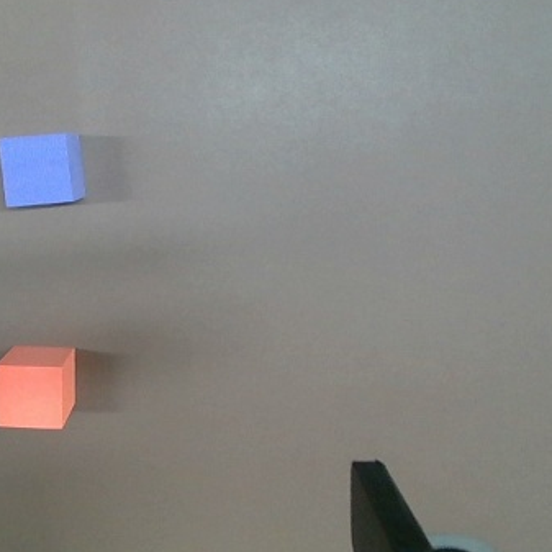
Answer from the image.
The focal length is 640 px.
[request] Which side of the photo is the orange block at pixel (33,375) on, left or right?
[reply] left
[request] Would the orange block at pixel (33,375) get closer to the centre if the camera's view shifted left?
[reply] yes
